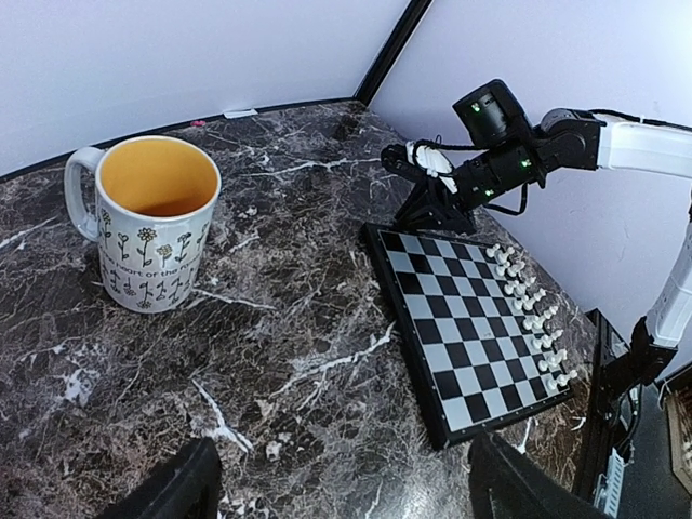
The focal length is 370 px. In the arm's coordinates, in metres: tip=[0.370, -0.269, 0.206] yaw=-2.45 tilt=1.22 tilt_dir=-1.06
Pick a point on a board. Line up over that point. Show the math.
Board: at (471, 357)
Going straight down, the gripper lands at: (229, 505)
Offset right in the image ≈ 0.247 m
Offset up in the image ≈ 0.168 m
Image right, in the arm's axes = (cos(yaw), sin(yaw)) = (cos(-2.45), sin(-2.45)) = (-0.770, -0.638)
Image up, in the arm's axes = (-sin(yaw), cos(yaw)) = (0.638, -0.770)
Move = offset right × image right + offset up × image up = 0.247 × (-0.770, -0.638) + 0.168 × (0.638, -0.770) = (-0.083, -0.287) m
Goal = tip + move = (0.370, -0.269) + (-0.083, -0.287) = (0.287, -0.556) m
Length of the move = √((-0.083)² + (-0.287)²) = 0.299 m
Lined up already (within 0.02 m)? 0.299 ≥ 0.02, so no
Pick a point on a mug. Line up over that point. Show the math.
Mug: at (157, 183)
Going straight down, the gripper lands at: (229, 505)
Offset right in the image ≈ -0.111 m
Offset up in the image ≈ 0.205 m
Image right, in the arm's axes = (cos(yaw), sin(yaw)) = (cos(-2.45), sin(-2.45)) = (-0.770, -0.638)
Image up, in the arm's axes = (-sin(yaw), cos(yaw)) = (0.638, -0.770)
Move = offset right × image right + offset up × image up = -0.111 × (-0.770, -0.638) + 0.205 × (0.638, -0.770) = (0.216, -0.087) m
Goal = tip + move = (0.370, -0.269) + (0.216, -0.087) = (0.586, -0.356) m
Length of the move = √(0.216² + (-0.087)²) = 0.233 m
Lined up already (within 0.02 m)? 0.233 ≥ 0.02, so no
